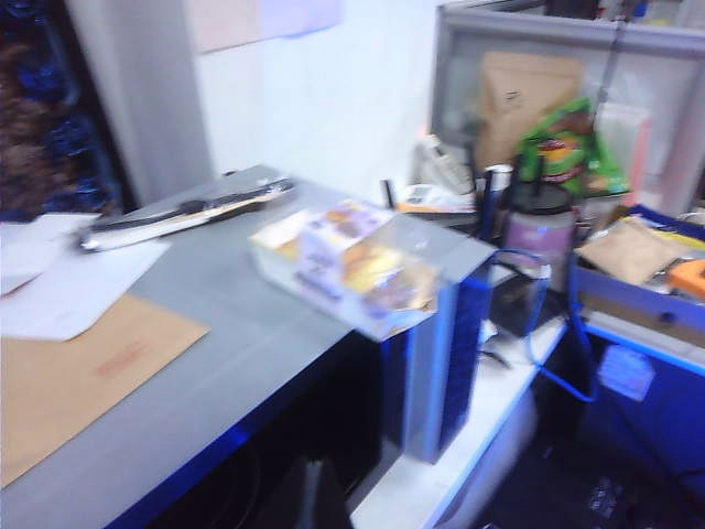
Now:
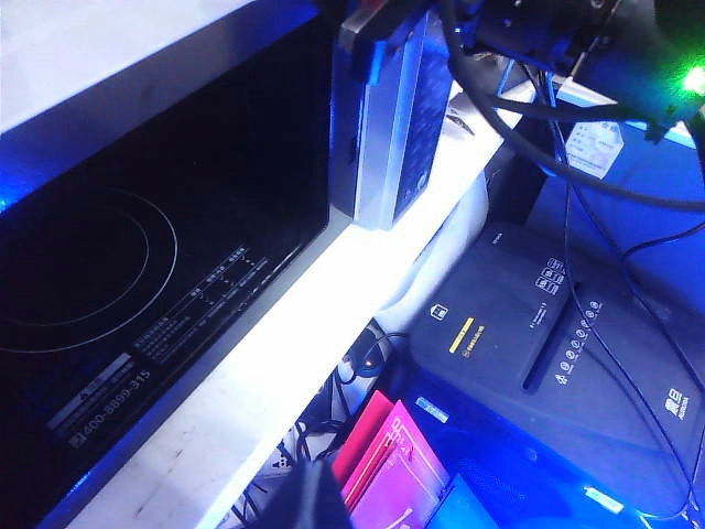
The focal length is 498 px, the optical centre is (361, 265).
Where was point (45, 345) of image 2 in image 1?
out of view
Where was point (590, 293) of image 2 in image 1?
[646, 518]
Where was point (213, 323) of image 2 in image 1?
out of view
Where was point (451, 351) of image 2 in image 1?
out of view
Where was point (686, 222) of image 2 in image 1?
out of view
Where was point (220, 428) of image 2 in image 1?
out of view
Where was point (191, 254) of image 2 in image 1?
[269, 485]
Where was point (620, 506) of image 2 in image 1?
out of view
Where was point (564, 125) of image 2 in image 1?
[597, 351]
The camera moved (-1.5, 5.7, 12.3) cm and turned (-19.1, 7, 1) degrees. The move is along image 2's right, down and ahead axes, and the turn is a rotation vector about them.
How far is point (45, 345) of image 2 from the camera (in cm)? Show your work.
In image 1: out of view, so can't triangulate
Estimated depth ≈ 34.0 cm
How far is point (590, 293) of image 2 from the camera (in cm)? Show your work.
In image 1: (646, 518)
Lens distortion: small
With the camera's turn undone = (646, 518) rotated by (19.1, -7, -1) degrees = (550, 322)
Disparity in x = 550 - 590 = -40 px
Pixels from centre = 550 - 361 = 189 px
Depth = (focal length · move right - pixels from centre · move ahead) / disparity = (498 · (-1.5) - 189 · 12.3) / (-40) = (-747 - 2324.7) / (-40) = -3071.7 / (-40) = 76.8 cm
